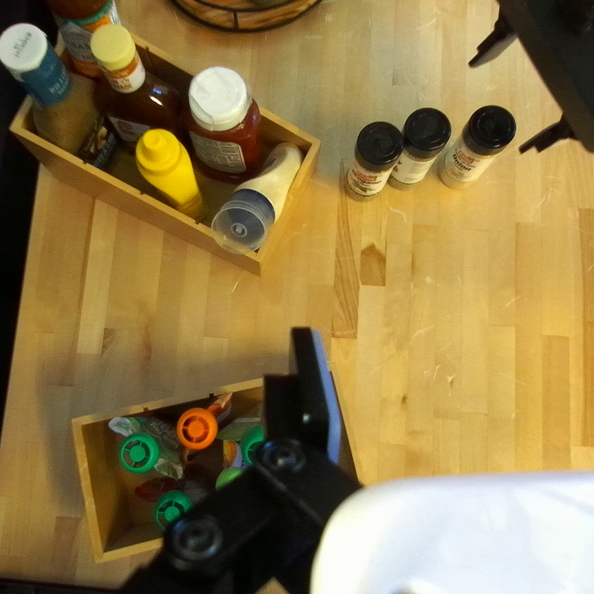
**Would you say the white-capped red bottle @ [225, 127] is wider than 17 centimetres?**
No

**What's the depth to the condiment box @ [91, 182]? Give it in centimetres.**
60.7

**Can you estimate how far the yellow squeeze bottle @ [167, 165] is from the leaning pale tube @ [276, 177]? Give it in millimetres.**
111

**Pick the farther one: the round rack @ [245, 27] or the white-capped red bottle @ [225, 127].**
round rack

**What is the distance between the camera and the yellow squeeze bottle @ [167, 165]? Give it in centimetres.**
52.3

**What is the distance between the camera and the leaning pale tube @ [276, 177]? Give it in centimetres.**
56.8

